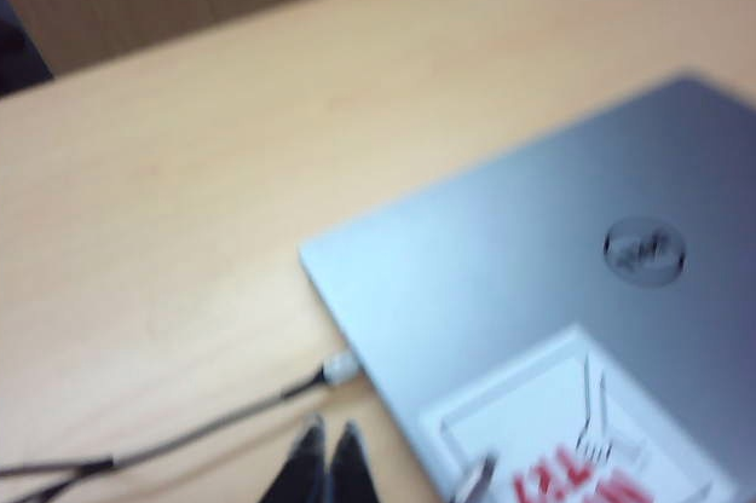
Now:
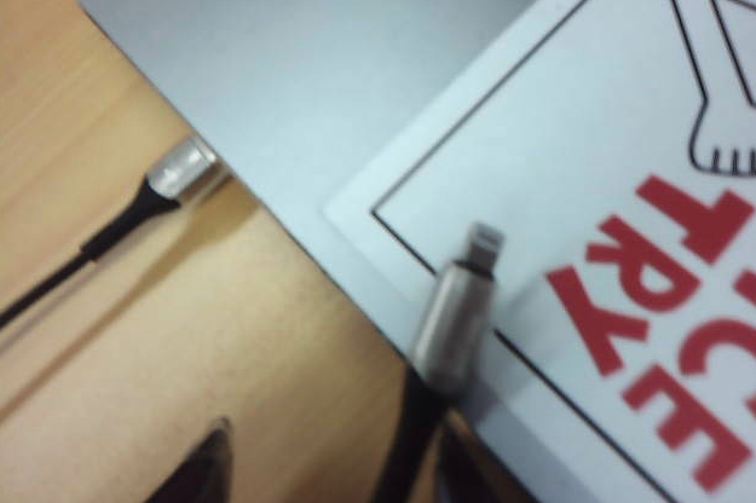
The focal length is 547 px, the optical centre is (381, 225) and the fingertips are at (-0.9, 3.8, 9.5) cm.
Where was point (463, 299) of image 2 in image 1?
[478, 483]
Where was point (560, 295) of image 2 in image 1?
[516, 488]
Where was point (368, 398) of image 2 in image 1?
out of view
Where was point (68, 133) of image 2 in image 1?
[264, 314]
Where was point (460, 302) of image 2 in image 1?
[476, 484]
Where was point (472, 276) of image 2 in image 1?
[486, 471]
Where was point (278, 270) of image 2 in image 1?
[377, 433]
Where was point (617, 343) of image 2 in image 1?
out of view
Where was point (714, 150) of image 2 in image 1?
[586, 445]
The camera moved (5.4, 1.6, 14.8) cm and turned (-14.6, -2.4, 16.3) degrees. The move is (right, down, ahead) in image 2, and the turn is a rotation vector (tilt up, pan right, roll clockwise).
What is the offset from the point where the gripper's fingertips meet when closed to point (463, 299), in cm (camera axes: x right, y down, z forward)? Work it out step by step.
In image 1: (478, 483)
Lens distortion: small
With the camera's turn undone = (478, 483) rotated by (14.6, 2.4, -16.3) degrees = (539, 294)
Disparity in x = 539 - 463 = 76 px
Pixels from centre = 539 - 381 = 158 px
Depth = (focal length · move right - pixels from centre · move ahead) / disparity = (547 · 5.4 - 158 · 14.8) / 76 = (2953.8 - 2338.4) / 76 = 615.4 / 76 = 8.1 cm
Right of the camera = (x - centre x) · depth / focal length = (463 - 381) · 8.1 / 547 = 1.2 cm
Down from the camera = (y - centre y) · depth / focal length = (299 - 225) · 8.1 / 547 = 1.1 cm
Offset = (right, down, depth) - fingertips = (1.2, 1.1, 8.1) - (-0.9, 3.8, 9.5) = (2.1, -2.7, -1.4) cm
Between the fingers? no
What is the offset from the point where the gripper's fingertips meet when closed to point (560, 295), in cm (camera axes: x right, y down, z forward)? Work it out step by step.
In image 1: (516, 488)
Lens distortion: small, but the shift is too small to rely on once the turn is undone
Depth ≈ 9.1 cm
Right of the camera = (x - centre x) · depth / focal length = (560 - 381) · 9.1 / 547 = 3.0 cm
Down from the camera = (y - centre y) · depth / focal length = (295 - 225) · 9.1 / 547 = 1.2 cm
Offset = (right, down, depth) - fingertips = (3.0, 1.2, 9.1) - (-0.9, 3.8, 9.5) = (3.9, -2.6, -0.4) cm
Between the fingers? no
